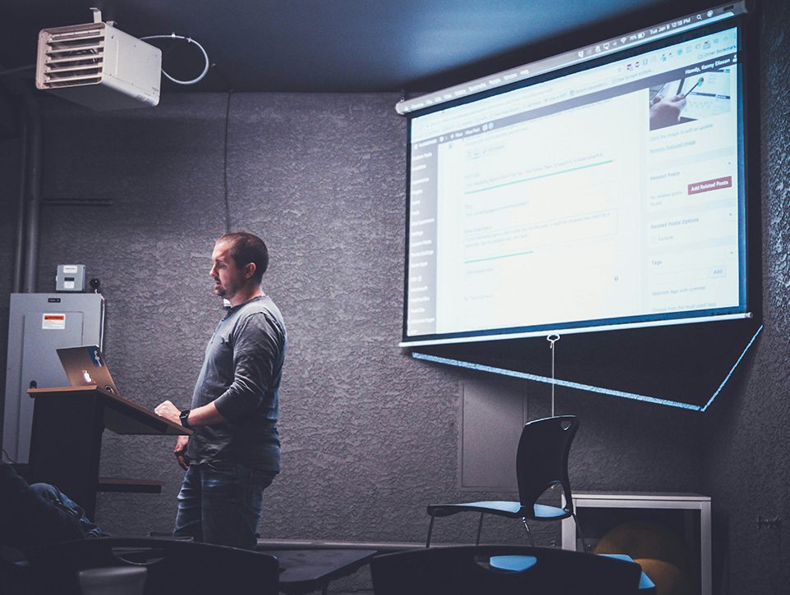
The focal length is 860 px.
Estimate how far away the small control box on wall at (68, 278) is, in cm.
453.5
